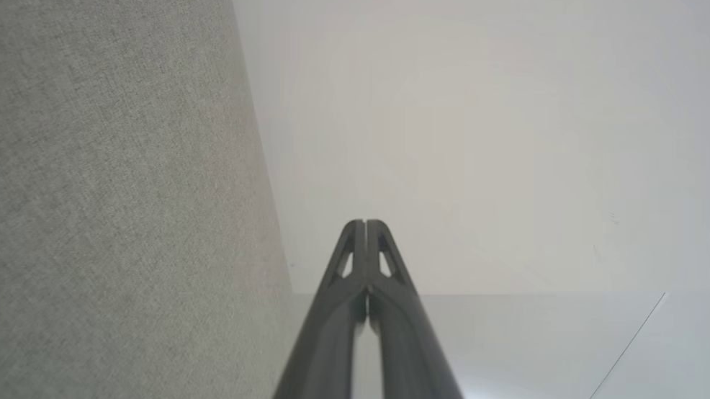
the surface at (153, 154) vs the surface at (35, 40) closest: the surface at (35, 40)
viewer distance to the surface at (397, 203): 25.4 in
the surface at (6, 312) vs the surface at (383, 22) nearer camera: the surface at (6, 312)
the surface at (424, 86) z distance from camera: 21.0 in
